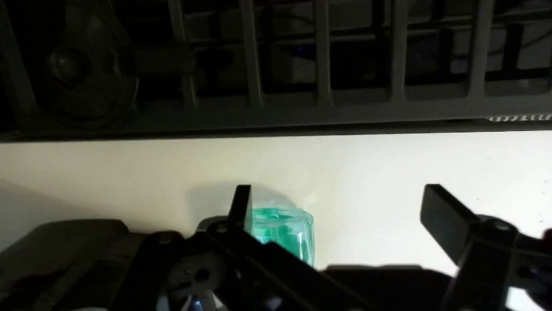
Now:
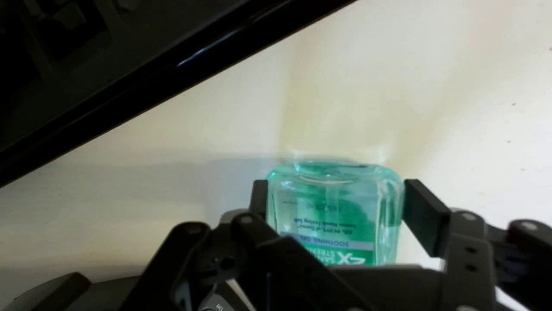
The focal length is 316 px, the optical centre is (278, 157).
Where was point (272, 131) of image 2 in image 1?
[312, 186]
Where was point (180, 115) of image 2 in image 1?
[255, 152]
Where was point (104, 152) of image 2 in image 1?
[183, 153]
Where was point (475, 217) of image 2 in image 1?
on the gripper
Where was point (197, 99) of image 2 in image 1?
[271, 148]
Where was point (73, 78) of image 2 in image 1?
[207, 118]
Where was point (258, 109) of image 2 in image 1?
[310, 170]
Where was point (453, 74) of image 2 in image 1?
hidden
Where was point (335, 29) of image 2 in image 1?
[377, 146]
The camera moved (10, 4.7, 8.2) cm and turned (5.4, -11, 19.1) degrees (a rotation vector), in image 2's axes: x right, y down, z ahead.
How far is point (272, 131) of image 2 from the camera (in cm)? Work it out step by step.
Match in image 1: (312, 186)
Lens distortion: small
With the camera's turn undone = (312, 186) rotated by (-5.4, 11, -19.1) degrees = (388, 194)
Disparity in x = 388 - 272 = 116 px
Pixels from centre = 388 - 278 = 110 px
Depth = (focal length * move right - pixels from centre * move ahead) / disparity = (316 * 10 - 110 * 8.2) / 116 = (3160 - 902) / 116 = 2258 / 116 = 19.5 cm
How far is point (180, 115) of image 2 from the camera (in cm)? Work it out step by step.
Match in image 1: (255, 152)
Lens distortion: small
With the camera's turn undone = (255, 152) rotated by (-5.4, 11, -19.1) degrees = (319, 179)
Disparity in x = 319 - 180 = 139 px
Pixels from centre = 319 - 278 = 41 px
Depth = (focal length * move right - pixels from centre * move ahead) / disparity = (316 * 10 - 41 * 8.2) / 139 = (3160 - 336.2) / 139 = 2823.8 / 139 = 20.3 cm
